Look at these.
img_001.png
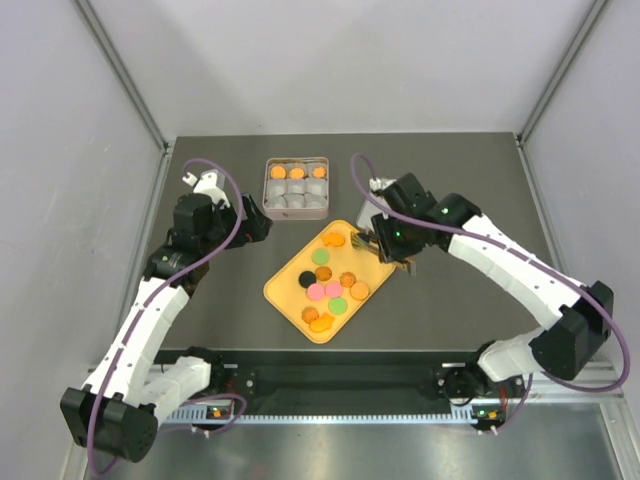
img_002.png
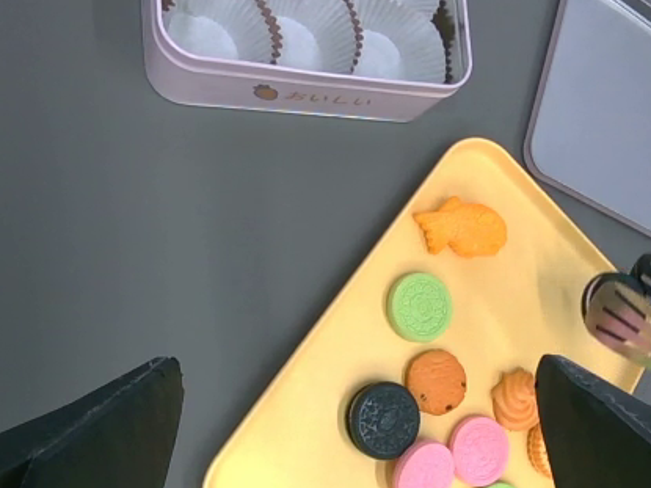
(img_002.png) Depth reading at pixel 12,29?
Roughly 13.1 inches.

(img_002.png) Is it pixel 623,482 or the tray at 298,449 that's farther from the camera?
The tray at 298,449.

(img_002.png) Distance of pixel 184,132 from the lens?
Roughly 14.0 inches.

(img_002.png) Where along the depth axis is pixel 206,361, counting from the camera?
Roughly 13.3 inches.

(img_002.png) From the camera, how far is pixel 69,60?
Roughly 13.4 inches.

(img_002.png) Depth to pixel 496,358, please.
Roughly 15.9 inches.

